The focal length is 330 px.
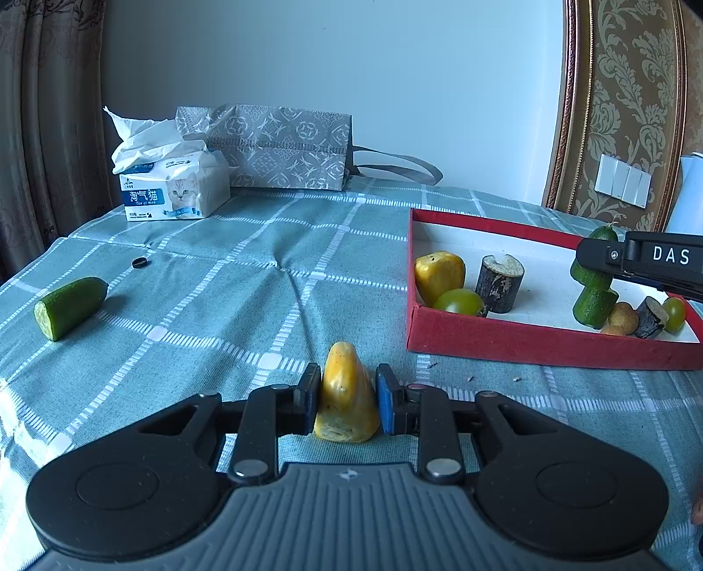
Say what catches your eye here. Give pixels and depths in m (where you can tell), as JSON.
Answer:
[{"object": "patterned grey bag", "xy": [281, 149], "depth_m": 0.453}, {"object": "small black ring", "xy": [139, 262]}, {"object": "tissue pack", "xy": [176, 193], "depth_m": 0.350}, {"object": "dark corn chunk", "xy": [501, 281], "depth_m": 0.222}]

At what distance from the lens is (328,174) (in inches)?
17.81

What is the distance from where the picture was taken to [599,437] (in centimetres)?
13.9

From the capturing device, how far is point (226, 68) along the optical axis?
64.6 cm

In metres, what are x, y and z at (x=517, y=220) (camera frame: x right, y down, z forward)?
(0.259, -0.111, 0.450)

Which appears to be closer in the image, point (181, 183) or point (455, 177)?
point (181, 183)

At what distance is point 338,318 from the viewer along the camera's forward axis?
22.7cm

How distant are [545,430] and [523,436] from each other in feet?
0.037

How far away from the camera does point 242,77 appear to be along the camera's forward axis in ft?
2.151

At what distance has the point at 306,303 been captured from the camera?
240mm

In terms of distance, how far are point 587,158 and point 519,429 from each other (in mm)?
741

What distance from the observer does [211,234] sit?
0.333 meters

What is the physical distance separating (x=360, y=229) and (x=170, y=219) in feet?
0.803

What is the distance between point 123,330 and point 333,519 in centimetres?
22.1

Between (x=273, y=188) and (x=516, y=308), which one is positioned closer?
(x=516, y=308)

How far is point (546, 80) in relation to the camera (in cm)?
51.4

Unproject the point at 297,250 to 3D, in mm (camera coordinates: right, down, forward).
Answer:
(-49, -40, 309)

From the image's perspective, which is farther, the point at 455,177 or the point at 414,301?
the point at 455,177
